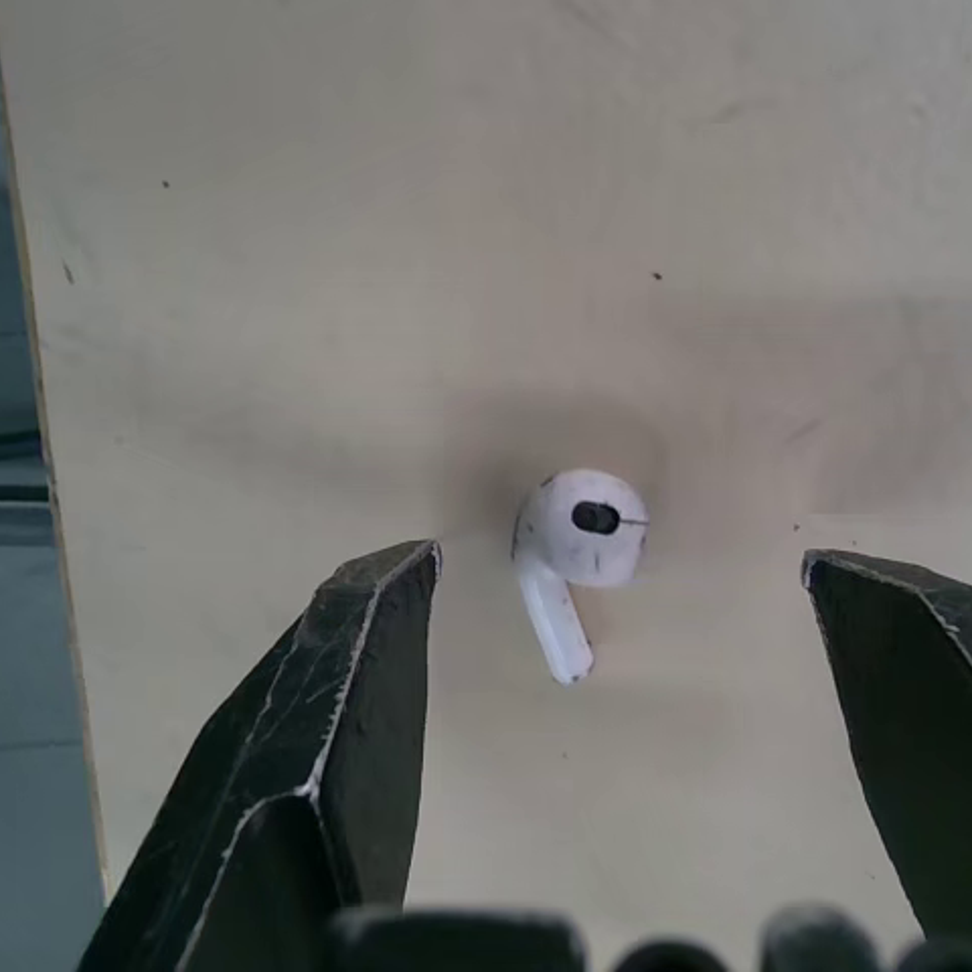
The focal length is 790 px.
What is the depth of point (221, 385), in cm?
9.8
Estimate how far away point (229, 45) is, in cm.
8.7
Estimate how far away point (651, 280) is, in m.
0.10
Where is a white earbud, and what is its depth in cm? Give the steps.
Pixel: (580, 527)
Edge pixels: (537, 630), (606, 475)
Apparent span = √((606 − 537)² + (630 − 475)²) = 170 px
True span ≈ 2.3 cm
Distance = focal length × true span ÷ apparent span = 790 × 2.3 ÷ 170 = 10.7 cm
